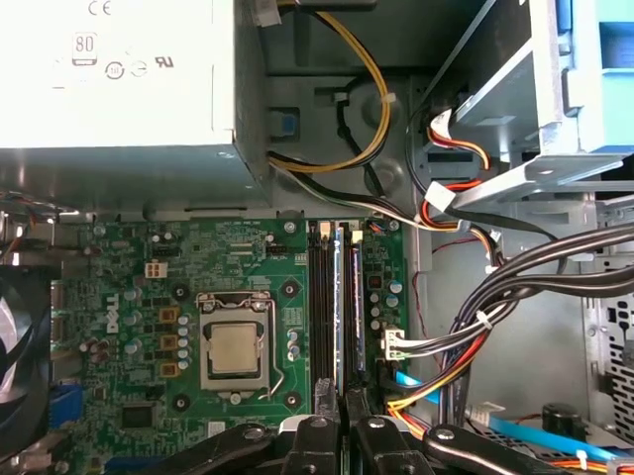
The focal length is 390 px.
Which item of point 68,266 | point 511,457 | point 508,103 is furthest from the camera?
point 68,266

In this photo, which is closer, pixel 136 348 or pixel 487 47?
pixel 487 47

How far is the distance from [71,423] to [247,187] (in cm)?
20.2

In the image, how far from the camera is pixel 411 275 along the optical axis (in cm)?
28.5

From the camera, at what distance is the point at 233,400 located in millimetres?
262

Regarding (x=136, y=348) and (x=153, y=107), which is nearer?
(x=153, y=107)

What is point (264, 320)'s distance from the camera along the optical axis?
26.5 cm

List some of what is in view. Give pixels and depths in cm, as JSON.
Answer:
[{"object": "processor", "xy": [236, 348], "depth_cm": 26.2}, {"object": "long black motherboard sockets", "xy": [319, 308], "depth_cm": 26.6}, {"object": "power supply", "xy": [110, 80], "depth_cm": 13.3}]

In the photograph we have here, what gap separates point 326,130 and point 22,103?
0.638ft

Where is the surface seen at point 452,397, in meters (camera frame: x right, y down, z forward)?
(0.077, 0.088, 0.221)

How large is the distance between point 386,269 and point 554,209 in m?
0.110

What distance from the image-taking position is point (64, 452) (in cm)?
25.4

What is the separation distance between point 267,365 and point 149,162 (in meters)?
0.162

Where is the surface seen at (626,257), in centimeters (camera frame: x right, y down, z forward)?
(21.9, 1.1, 27.3)

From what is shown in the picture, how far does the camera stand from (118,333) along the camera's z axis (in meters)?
0.266

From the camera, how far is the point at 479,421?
233mm

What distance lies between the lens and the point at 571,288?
189 mm

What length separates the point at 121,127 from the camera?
133 millimetres
